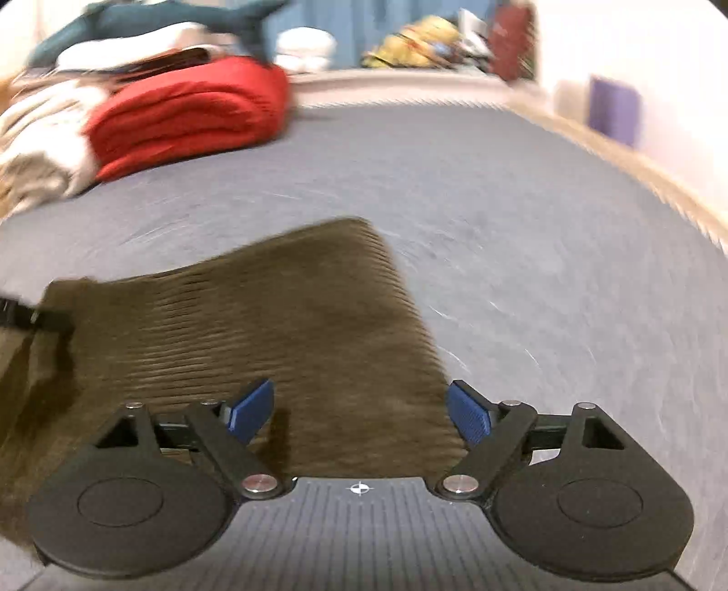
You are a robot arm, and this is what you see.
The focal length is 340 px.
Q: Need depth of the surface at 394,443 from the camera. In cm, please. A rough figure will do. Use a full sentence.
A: In camera coordinates, the surface at 394,443 has a depth of 13cm.
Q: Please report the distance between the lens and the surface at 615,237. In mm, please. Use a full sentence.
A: From the viewpoint of this photo, the surface at 615,237 is 363mm away.
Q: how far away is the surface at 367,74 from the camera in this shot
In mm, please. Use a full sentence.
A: The surface at 367,74 lies at roughly 1103mm from the camera.
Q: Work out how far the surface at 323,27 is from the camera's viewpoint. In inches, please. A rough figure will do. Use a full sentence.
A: The distance between the lens and the surface at 323,27 is 56in.
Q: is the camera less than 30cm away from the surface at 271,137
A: no
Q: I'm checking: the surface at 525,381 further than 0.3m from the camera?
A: no
